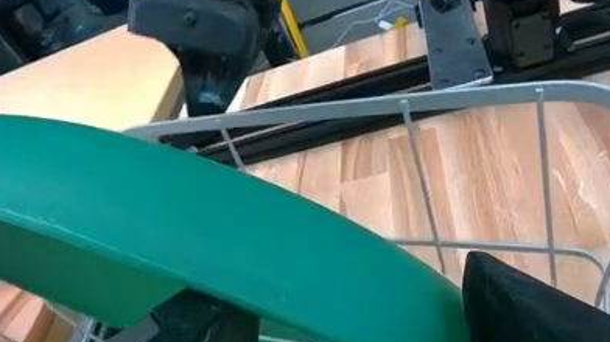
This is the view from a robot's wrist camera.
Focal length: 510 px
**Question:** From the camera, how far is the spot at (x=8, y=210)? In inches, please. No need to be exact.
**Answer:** 3 in

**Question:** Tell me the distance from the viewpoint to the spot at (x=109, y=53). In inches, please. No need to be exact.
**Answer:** 39 in

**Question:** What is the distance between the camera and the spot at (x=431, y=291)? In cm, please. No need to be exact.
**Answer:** 9 cm

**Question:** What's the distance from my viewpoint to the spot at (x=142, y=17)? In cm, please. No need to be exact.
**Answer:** 22 cm

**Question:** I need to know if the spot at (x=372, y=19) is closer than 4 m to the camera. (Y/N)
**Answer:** Y

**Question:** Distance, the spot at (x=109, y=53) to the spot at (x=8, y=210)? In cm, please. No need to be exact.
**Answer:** 101 cm

